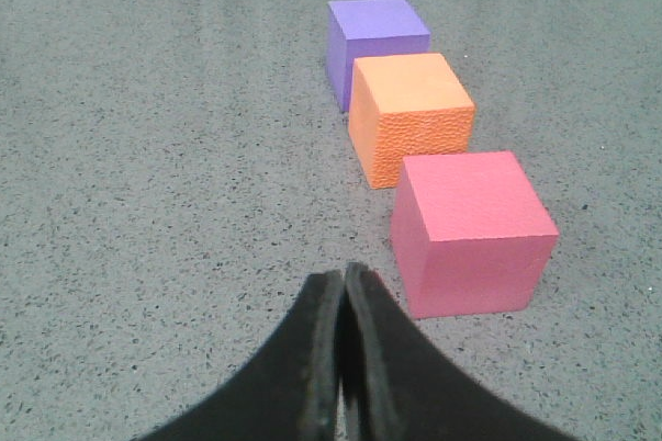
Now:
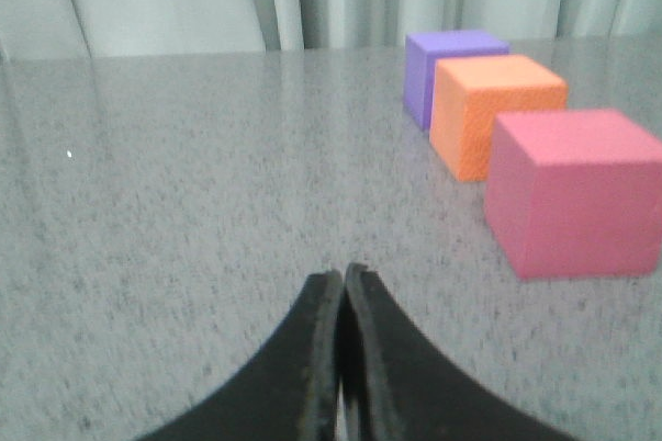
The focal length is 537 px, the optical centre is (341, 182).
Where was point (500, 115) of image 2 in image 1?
[406, 158]
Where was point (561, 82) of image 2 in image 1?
[470, 103]
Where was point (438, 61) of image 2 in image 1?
[356, 60]
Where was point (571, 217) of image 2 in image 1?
[459, 275]
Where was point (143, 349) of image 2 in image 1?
[70, 413]
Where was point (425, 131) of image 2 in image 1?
[344, 114]
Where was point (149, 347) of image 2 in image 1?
[76, 411]
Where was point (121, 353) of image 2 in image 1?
[50, 420]
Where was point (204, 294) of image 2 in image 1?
[125, 344]
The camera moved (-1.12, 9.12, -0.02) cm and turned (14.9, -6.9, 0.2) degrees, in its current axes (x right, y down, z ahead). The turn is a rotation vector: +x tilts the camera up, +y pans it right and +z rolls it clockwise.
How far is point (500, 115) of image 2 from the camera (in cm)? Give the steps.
In image 1: (406, 158)
Lens distortion: small
Without the rotation = (406, 158) rotated by (-14.9, 6.9, -0.2) degrees = (476, 300)
Shift in y = 300 - 115 = 185 px
Pixels from centre = 300 - 182 = 118 px
Depth = (focal length * move down - pixels from centre * move ahead) / shift = (537 * 9.12 - 118 * (-0.02)) / 185 = (4897.44 - (-2.36)) / 185 = 4899.8 / 185 = 26.5 cm
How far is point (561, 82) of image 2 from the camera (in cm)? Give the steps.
In image 1: (470, 103)
Lens distortion: small
Without the rotation = (470, 103) rotated by (-14.9, 6.9, -0.2) degrees = (540, 243)
Shift in y = 243 - 82 = 161 px
Pixels from centre = 243 - 182 = 61 px
Depth = (focal length * move down - pixels from centre * move ahead) / shift = (537 * 9.12 - 61 * (-0.02)) / 161 = (4897.44 - (-1.22)) / 161 = 4898.66 / 161 = 30.4 cm
